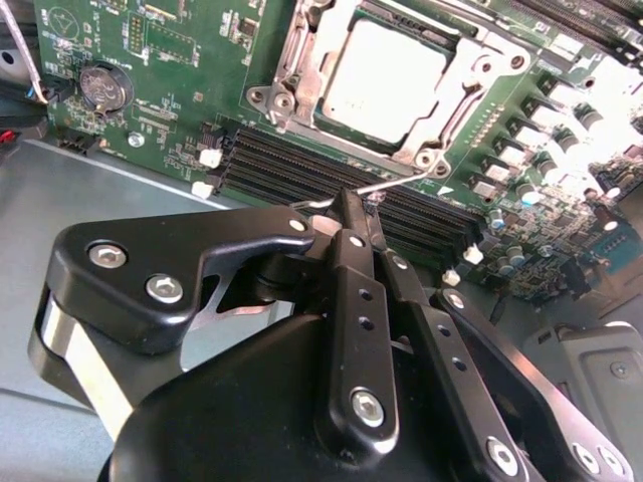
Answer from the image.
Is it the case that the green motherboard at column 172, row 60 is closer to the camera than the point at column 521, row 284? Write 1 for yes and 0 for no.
1
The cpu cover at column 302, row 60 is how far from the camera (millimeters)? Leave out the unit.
159
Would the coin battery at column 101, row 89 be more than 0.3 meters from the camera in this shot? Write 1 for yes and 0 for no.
0
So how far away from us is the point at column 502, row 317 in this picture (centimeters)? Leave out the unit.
23.6
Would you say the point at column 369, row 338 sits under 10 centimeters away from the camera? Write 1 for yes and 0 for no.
1
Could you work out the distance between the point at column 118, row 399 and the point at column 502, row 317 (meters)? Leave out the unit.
0.224
